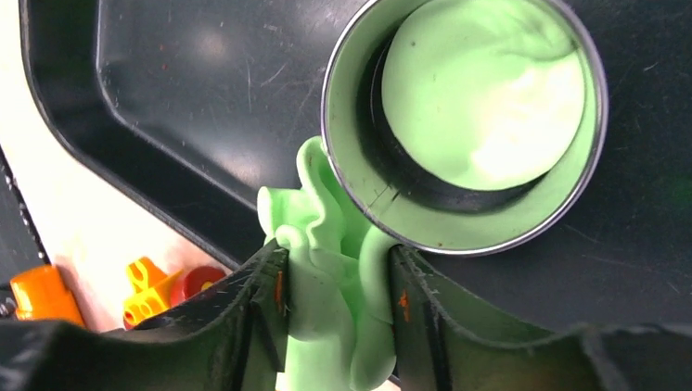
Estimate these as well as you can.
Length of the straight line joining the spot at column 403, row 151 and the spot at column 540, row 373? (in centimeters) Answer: 9.8
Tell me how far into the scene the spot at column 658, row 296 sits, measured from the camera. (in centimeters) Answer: 12.3
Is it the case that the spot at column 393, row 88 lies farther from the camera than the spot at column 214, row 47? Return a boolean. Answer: False
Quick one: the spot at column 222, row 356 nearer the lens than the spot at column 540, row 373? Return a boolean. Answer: False
